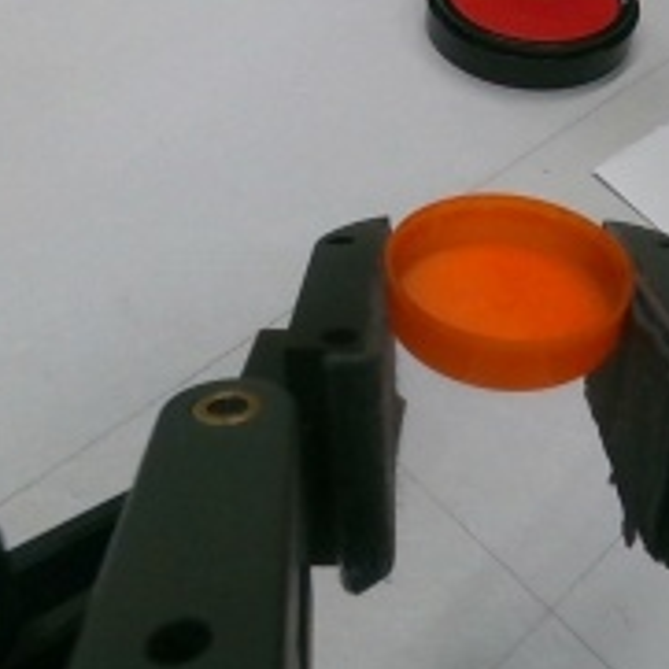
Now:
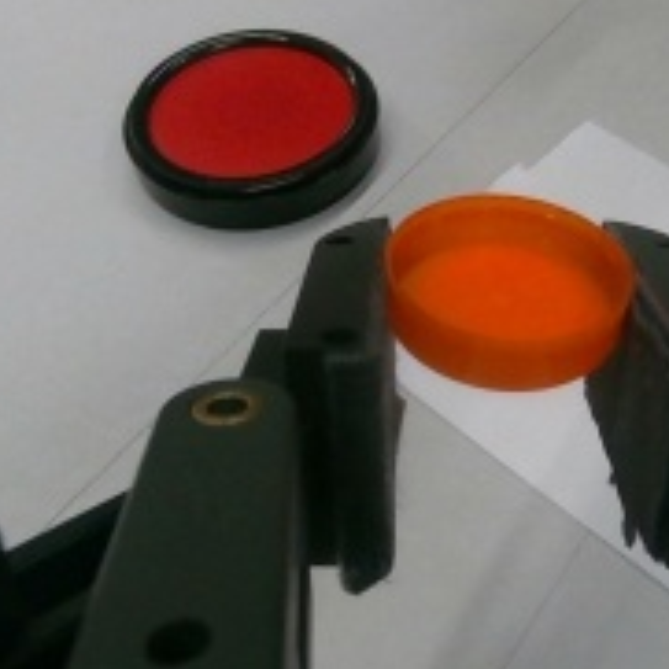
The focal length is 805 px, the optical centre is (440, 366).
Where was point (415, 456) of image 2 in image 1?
hidden
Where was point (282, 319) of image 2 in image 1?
[547, 155]
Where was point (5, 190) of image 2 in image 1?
[318, 26]
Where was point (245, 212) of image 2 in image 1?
[524, 69]
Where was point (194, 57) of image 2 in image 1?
out of view
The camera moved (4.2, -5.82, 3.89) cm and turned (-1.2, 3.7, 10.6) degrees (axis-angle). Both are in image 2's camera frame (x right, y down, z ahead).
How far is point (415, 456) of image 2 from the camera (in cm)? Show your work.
In image 1: hidden, so can't triangulate
Depth by eye ~ 17.6 cm
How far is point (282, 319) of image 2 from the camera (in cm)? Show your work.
In image 1: (547, 155)
Lens distortion: small
Without the rotation = (547, 155) rotated by (1.2, -3.7, -10.6) degrees = (453, 127)
Disparity in y = 127 - 319 = -192 px
Pixels from centre = 127 - 366 = -239 px
Depth = (focal length * move down - pixels from centre * move ahead) / disparity = (805 * (-5.82) - (-239) * 3.89) / (-192) = (-4685.1 - (-929.71)) / (-192) = -3755.39 / (-192) = 19.6 cm
